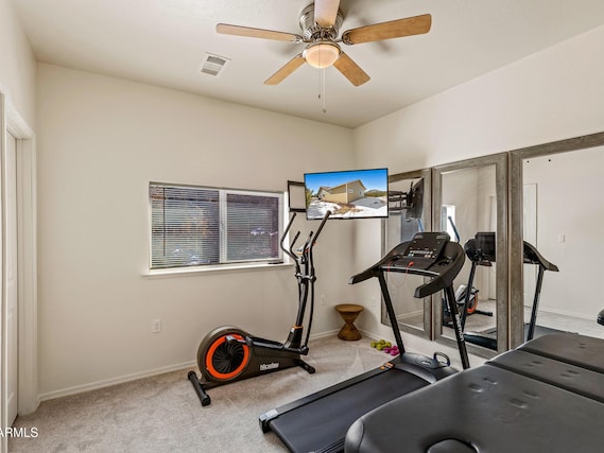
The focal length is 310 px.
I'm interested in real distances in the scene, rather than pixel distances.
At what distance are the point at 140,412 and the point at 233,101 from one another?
9.92 feet

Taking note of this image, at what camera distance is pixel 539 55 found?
2.48m

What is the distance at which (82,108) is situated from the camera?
2739 millimetres

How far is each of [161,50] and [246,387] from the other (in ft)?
9.47

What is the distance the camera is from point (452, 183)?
3168 mm

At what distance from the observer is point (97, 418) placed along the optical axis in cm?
231

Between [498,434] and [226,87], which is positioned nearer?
[498,434]

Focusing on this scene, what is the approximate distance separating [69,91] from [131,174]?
0.81 metres

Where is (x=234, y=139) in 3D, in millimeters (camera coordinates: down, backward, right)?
(-967, -3478, -756)

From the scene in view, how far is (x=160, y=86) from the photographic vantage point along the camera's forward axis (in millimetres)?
3068

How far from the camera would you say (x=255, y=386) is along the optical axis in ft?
9.12

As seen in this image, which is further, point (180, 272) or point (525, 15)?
point (180, 272)

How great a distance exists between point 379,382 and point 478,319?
3.75 ft

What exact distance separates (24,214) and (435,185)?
3659 mm

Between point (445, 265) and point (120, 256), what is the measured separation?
2795mm

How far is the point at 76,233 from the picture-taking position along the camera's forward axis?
107 inches

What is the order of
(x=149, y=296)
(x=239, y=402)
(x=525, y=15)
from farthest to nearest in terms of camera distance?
(x=149, y=296), (x=239, y=402), (x=525, y=15)

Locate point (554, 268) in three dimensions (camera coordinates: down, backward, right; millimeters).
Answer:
(331, -2431, 1964)

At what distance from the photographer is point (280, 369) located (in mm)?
3057

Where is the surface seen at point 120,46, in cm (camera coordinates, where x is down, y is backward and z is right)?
(-138, -239, -139)

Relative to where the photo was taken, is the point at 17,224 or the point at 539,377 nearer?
the point at 539,377

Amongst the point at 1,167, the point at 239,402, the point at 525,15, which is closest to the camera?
the point at 1,167

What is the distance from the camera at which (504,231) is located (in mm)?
2701
